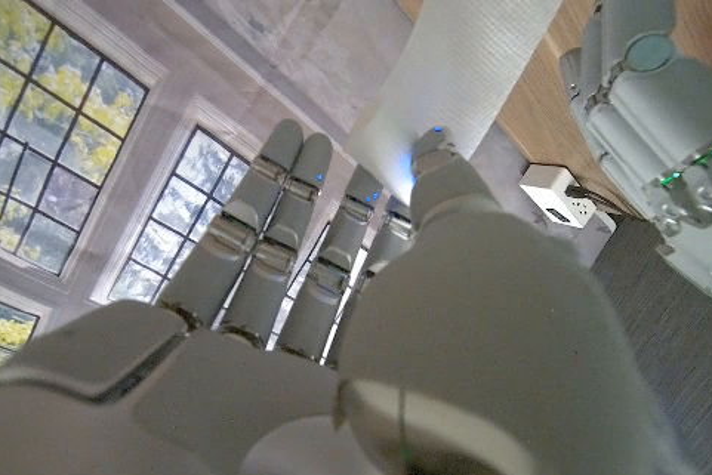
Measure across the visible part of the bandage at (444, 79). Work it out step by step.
True span ≈ 4.0 cm
Opposite edges: (400, 54), (499, 111)
Span in pixels = √((499 − 400)² + (111 − 54)²) = 114 px
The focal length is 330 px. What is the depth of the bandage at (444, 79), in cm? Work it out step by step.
Distance from the camera = focal length × true span / span in pixels = 330 × 4.0 / 114 = 11.6 cm
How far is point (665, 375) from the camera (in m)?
1.310
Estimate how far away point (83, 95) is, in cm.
39.8
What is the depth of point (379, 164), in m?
0.127
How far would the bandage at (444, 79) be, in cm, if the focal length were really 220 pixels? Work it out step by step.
Distance from the camera = focal length × true span / span in pixels = 220 × 4.0 / 114 = 7.7 cm
